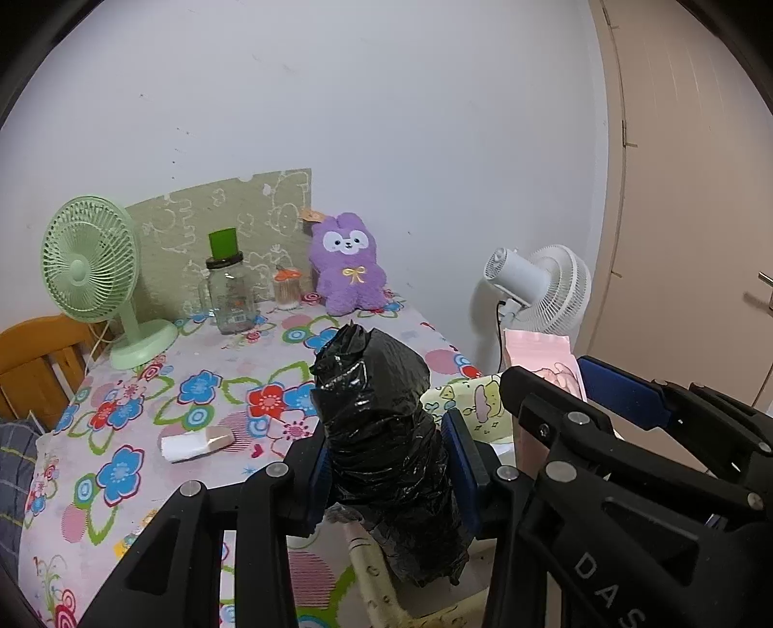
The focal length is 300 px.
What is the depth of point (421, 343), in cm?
47.0
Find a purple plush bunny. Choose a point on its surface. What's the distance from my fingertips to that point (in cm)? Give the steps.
Where the fingertips would meet: at (389, 415), depth ~ 13.1 cm
Purple plush bunny: at (342, 253), depth ~ 54.6 cm
Ahead = object depth - fingertip depth = 54.6 - 13.1 = 41.5 cm
Right of the fingertips ~ -9.0 cm
Down from the fingertips ~ -19.5 cm
Total distance = sqrt(ahead**2 + right**2 + down**2) = sqrt(41.5**2 + (-9.0)**2 + (-19.5)**2) = 46.7 cm
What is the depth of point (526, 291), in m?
0.675
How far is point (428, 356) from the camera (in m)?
0.439
